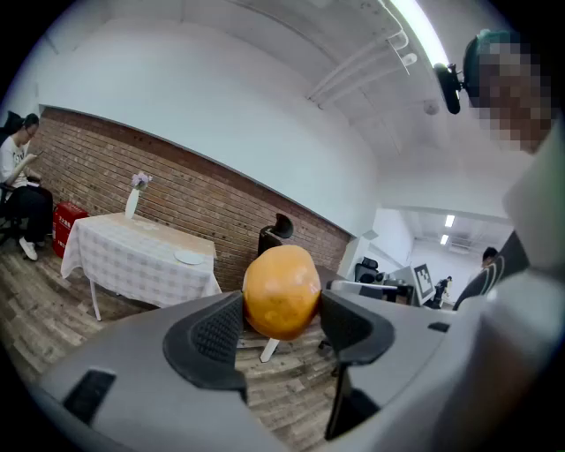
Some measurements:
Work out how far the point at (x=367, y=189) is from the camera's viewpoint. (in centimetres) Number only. 214.0
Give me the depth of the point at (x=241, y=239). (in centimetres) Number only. 139.4
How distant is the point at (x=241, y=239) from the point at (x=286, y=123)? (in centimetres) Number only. 139.6
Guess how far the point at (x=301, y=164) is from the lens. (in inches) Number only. 57.0
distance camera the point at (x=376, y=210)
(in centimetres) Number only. 202.7
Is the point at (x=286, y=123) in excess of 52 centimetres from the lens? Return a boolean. True
